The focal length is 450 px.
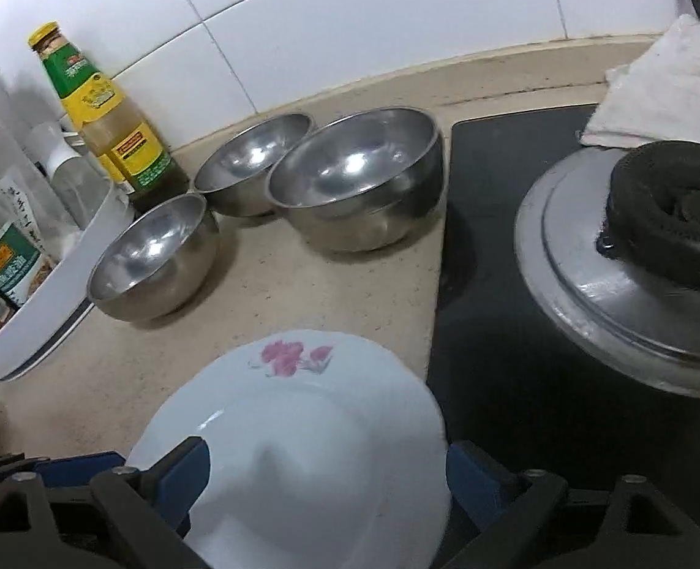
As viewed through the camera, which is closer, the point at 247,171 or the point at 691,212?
the point at 691,212

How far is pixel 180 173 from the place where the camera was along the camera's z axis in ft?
1.66

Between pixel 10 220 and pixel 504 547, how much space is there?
1.540 ft

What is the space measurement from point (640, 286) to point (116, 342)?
371mm

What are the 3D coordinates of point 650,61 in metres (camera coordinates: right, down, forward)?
(0.241, -0.188, 0.277)

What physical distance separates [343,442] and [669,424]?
134 mm

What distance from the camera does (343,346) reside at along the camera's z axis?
205 mm

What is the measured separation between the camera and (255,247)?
0.35m

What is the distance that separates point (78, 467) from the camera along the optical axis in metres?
0.20

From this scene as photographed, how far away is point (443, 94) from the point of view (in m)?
0.41

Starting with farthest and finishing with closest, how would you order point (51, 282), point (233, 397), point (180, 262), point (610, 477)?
point (51, 282) > point (180, 262) > point (233, 397) > point (610, 477)

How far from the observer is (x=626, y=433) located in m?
0.15

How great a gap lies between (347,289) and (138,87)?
0.39m

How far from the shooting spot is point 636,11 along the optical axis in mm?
301

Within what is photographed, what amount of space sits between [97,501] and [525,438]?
0.499ft

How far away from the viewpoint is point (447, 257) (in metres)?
0.25

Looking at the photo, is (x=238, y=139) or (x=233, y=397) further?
(x=238, y=139)

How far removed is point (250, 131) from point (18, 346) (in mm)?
311

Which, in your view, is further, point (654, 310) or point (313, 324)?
point (313, 324)

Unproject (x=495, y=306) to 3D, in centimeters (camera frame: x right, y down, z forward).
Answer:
(7.1, 1.0, 21.6)

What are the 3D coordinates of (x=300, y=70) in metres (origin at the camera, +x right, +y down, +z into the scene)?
(-0.047, -0.220, 0.429)

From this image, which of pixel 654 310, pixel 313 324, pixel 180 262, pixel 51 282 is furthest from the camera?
pixel 51 282

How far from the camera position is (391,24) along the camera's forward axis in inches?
14.89
